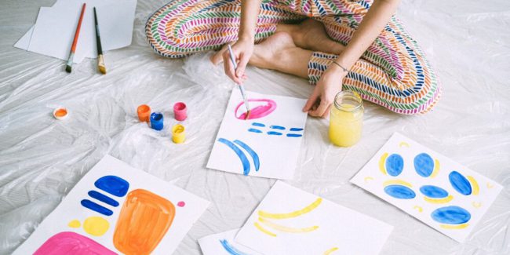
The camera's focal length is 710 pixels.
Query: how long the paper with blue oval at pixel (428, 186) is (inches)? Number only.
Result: 10.8
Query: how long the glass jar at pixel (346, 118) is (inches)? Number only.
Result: 4.9
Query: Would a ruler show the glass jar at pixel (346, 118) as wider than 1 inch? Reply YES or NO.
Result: YES
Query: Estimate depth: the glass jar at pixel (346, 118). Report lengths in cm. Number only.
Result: 155.9
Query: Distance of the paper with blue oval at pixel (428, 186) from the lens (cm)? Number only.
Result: 153.5
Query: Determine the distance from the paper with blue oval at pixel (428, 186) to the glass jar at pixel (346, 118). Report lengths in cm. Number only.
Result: 22.9
